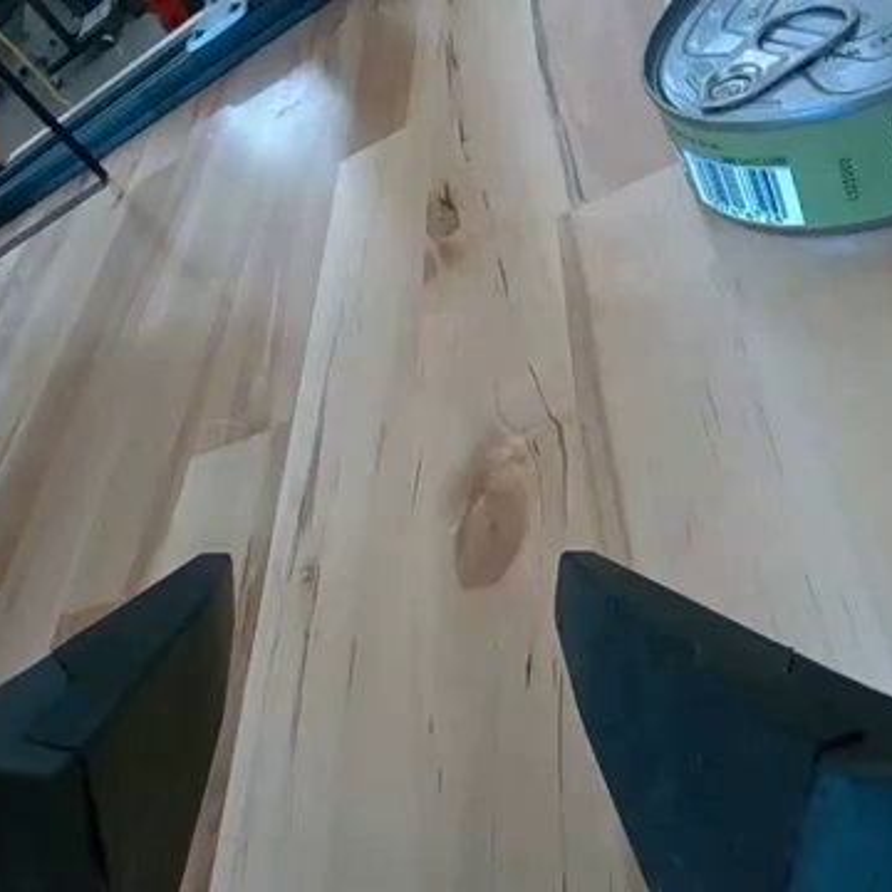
1. For the next grasp on the can near 853,110, shift left or shift right?
Right.
2. Which one, up or down in the camera frame, makes the tool point straight at the can near 853,110?
Up.
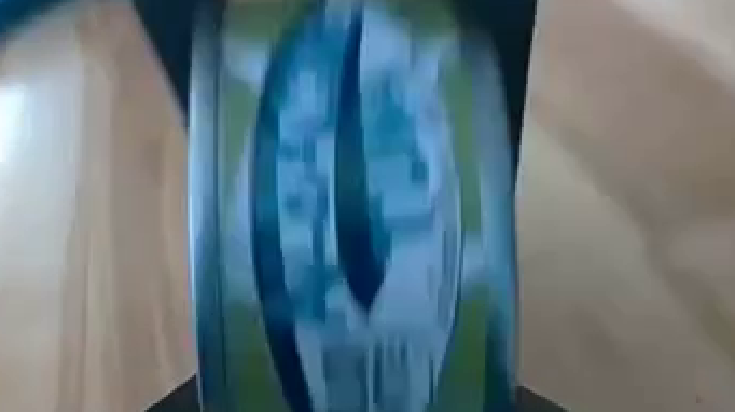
3. Which one, up or down in the camera frame, makes the tool point straight at the can near 352,145?
Up.
